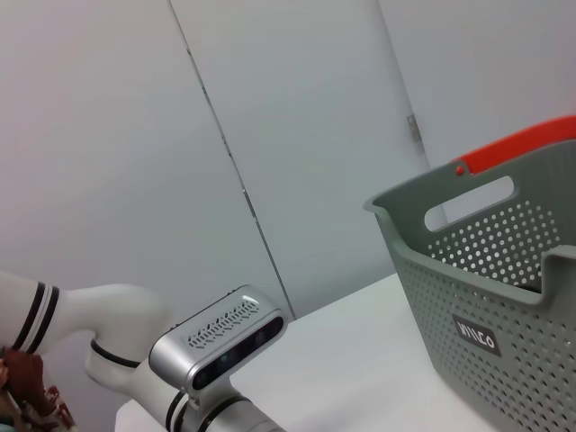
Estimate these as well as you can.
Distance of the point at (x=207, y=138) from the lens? 865 millimeters
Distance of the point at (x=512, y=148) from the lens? 606 millimeters
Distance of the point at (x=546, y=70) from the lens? 611 millimeters
